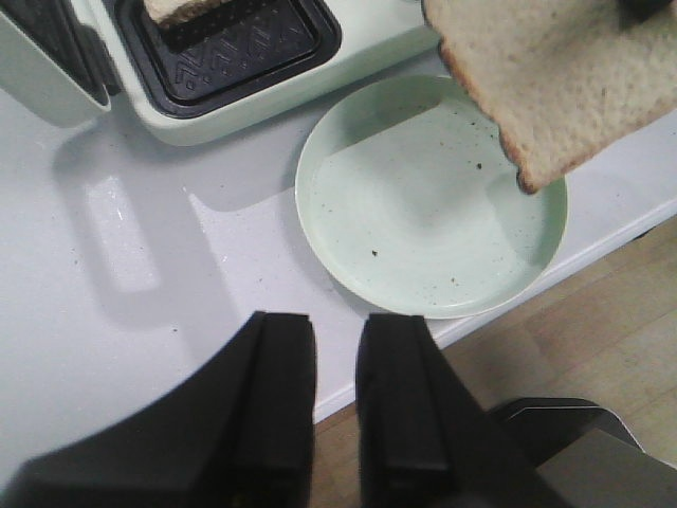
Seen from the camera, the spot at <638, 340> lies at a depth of 44.5 inches.
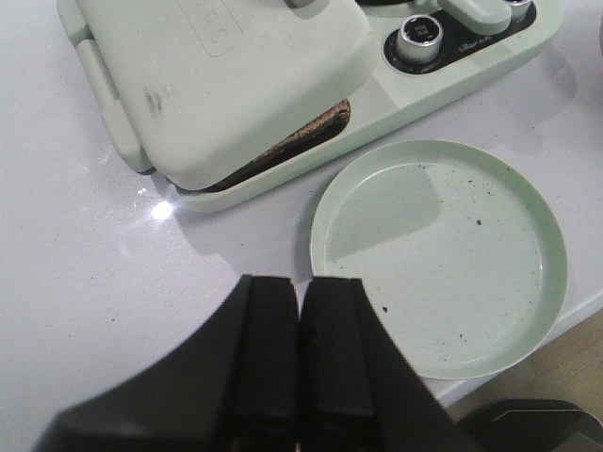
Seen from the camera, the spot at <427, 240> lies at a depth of 14.1 inches.
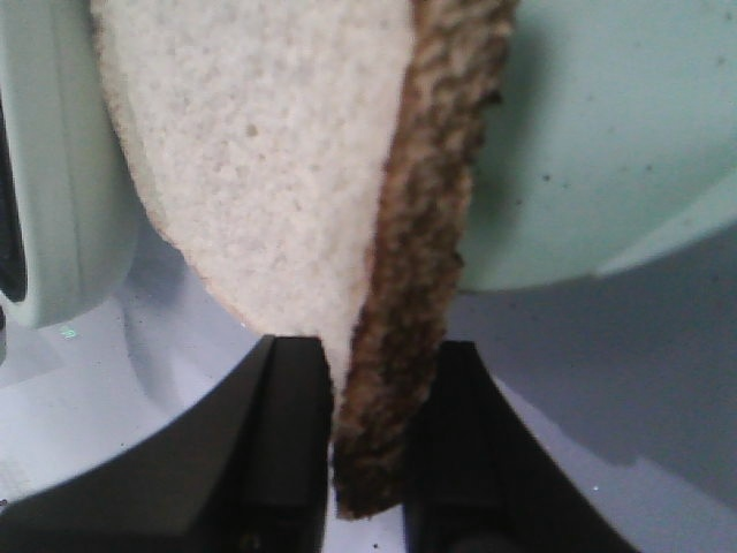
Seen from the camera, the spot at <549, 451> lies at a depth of 5.0 inches.
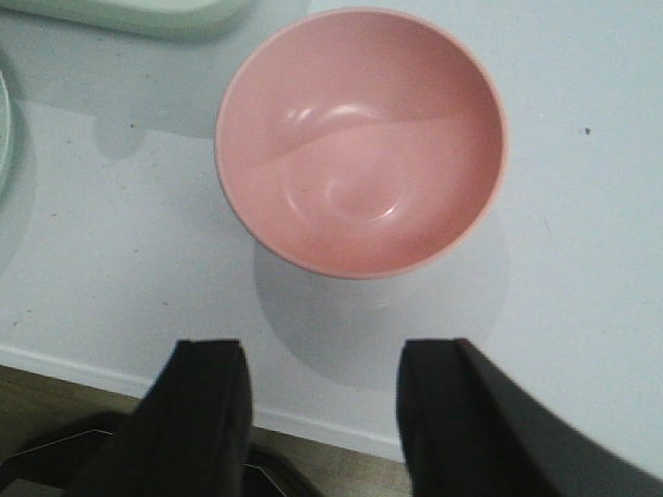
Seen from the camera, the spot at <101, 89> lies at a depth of 13.3 inches.
